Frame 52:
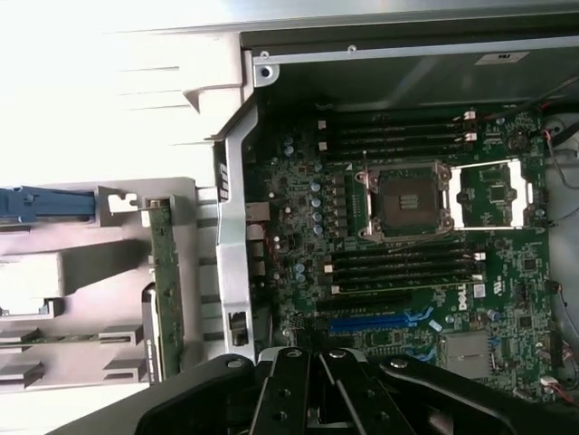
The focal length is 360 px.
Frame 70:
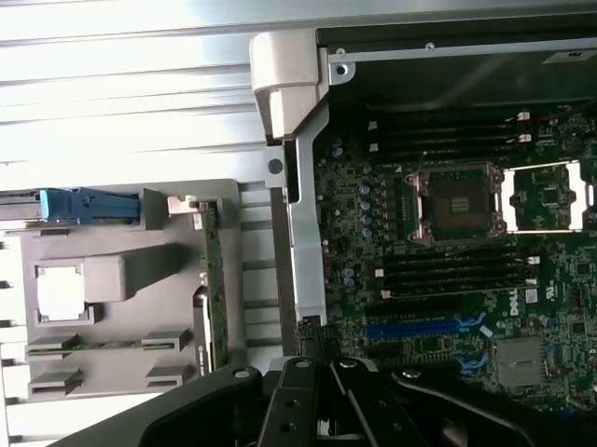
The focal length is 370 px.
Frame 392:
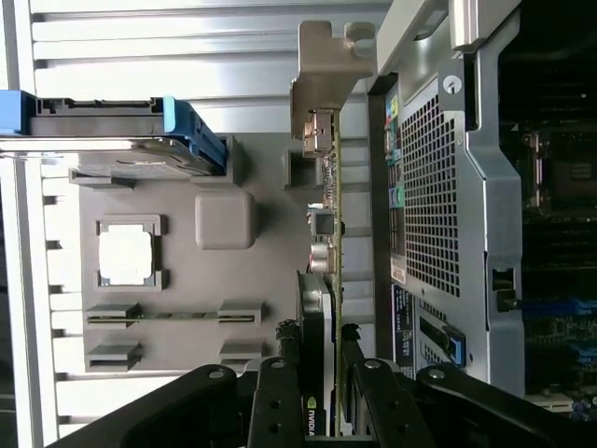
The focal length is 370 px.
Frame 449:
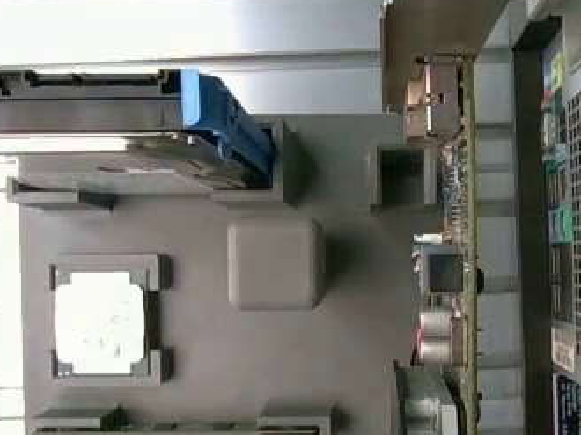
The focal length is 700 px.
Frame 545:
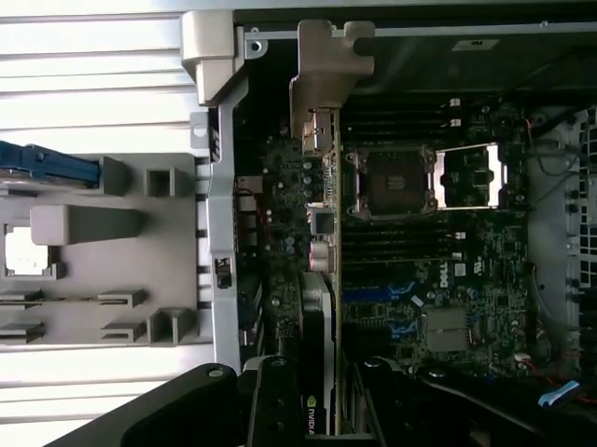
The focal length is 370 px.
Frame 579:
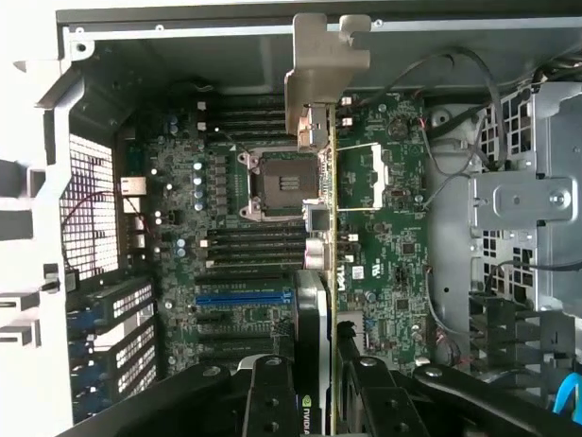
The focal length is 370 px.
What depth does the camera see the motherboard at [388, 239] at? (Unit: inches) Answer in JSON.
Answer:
{"answer_in": 15.3}
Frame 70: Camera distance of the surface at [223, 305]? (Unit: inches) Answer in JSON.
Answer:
{"answer_in": 13.3}
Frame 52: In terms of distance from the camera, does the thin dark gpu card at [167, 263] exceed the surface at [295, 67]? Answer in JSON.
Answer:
{"answer": true}
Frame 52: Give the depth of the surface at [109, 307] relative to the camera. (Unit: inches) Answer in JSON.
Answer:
{"answer_in": 14.3}
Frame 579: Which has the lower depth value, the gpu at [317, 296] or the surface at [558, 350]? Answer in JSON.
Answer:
{"answer": "gpu at [317, 296]"}
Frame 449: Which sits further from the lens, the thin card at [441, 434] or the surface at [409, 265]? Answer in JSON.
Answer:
{"answer": "surface at [409, 265]"}
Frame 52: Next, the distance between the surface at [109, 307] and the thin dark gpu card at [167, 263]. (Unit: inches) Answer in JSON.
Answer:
{"answer_in": 4.2}
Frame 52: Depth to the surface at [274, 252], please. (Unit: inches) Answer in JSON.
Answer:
{"answer_in": 13.8}
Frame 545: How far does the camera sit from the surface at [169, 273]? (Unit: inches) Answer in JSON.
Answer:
{"answer_in": 15.7}
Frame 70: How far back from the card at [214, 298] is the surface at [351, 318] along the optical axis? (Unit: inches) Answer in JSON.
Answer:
{"answer_in": 2.2}
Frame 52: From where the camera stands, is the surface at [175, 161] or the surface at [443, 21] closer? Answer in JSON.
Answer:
{"answer": "surface at [443, 21]"}
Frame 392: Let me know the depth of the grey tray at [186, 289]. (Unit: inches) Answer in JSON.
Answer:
{"answer_in": 12.6}
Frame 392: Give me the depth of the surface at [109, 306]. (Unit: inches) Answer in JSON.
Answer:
{"answer_in": 12.1}
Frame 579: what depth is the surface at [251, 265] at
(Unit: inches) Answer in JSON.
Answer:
{"answer_in": 15.1}
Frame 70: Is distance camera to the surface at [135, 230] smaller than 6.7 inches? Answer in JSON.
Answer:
{"answer": false}
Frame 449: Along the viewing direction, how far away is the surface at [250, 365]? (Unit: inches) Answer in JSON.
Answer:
{"answer_in": 14.0}
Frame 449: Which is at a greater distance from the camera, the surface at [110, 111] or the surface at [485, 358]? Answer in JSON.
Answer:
{"answer": "surface at [485, 358]"}
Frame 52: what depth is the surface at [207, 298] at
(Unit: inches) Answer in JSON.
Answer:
{"answer_in": 14.5}
